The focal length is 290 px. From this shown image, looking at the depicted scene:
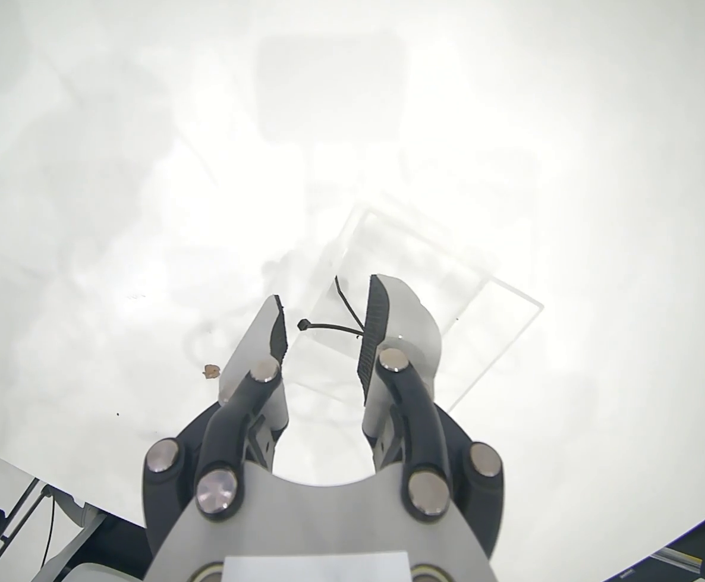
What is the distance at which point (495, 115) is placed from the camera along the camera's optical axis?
13.9cm

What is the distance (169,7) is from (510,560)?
0.508 meters

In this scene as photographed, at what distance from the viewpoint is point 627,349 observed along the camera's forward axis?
0.198 meters

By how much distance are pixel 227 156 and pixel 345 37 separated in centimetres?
7.9

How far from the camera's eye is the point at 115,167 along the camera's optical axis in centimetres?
13.9

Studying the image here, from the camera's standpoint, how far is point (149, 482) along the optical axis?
0.206ft

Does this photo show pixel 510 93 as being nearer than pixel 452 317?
Yes

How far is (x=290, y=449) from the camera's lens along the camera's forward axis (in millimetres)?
227

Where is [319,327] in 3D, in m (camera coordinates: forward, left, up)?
(0.185, 0.023, -0.026)

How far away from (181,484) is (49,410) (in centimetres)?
25.9

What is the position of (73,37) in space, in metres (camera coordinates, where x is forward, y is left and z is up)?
(0.112, 0.133, 0.122)

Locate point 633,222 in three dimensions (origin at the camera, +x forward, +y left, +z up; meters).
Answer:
(0.162, -0.159, 0.038)

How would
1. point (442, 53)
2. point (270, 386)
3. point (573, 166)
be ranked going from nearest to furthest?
point (270, 386)
point (442, 53)
point (573, 166)

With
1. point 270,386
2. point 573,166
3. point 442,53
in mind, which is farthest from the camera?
point 573,166

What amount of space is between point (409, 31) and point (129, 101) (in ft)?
0.454

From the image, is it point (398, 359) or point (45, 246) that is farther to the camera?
point (45, 246)

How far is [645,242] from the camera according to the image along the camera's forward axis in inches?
6.58

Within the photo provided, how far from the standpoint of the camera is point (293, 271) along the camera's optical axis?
169 mm

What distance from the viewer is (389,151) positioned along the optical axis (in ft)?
0.472

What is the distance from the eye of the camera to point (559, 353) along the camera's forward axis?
197 mm

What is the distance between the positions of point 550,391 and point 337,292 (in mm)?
168

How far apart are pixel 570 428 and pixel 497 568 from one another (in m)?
0.202

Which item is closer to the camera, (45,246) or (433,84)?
(433,84)
